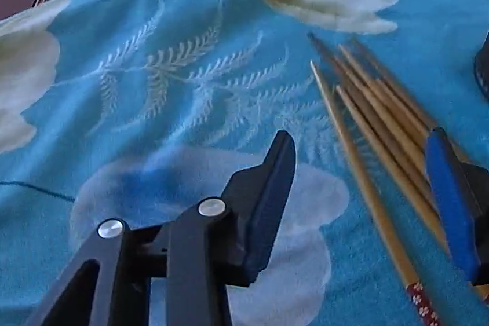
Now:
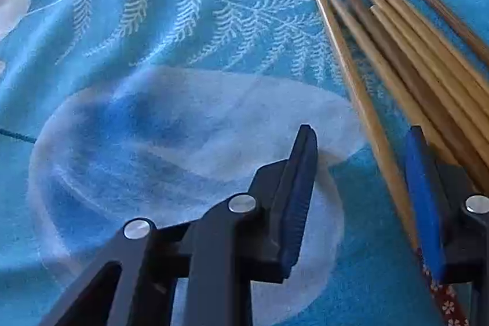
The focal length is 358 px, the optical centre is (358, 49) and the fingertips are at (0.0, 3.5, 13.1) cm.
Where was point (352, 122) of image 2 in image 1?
[337, 192]
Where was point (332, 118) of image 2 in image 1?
[321, 190]
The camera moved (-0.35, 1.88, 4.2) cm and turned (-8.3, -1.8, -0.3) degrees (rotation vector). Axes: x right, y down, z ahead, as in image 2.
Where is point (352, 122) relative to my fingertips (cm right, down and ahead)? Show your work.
Match in image 1: (337, 192)
Lens distortion: too large to triangulate
Estimated depth ≈ 13.6 cm
Right of the camera = (x − centre x) × depth / focal length = (352 − 358) × 13.6 / 358 = -0.2 cm
Down from the camera = (y − centre y) × depth / focal length = (122 − 49) × 13.6 / 358 = 2.8 cm
Offset = (right, down, depth) − fingertips = (-0.2, 2.8, 13.6) − (0.0, 3.5, 13.1) = (-0.2, -0.7, 0.5) cm
Between the fingers? maybe
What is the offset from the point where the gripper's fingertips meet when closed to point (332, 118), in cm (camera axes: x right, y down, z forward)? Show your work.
Match in image 1: (321, 190)
Lens distortion: too large to triangulate
Estimated depth ≈ 13.5 cm
Right of the camera = (x − centre x) × depth / focal length = (332 − 358) × 13.5 / 358 = -1.0 cm
Down from the camera = (y − centre y) × depth / focal length = (118 − 49) × 13.5 / 358 = 2.6 cm
Offset = (right, down, depth) − fingertips = (-1.0, 2.6, 13.5) − (0.0, 3.5, 13.1) = (-1.0, -0.9, 0.4) cm
Between the fingers? maybe
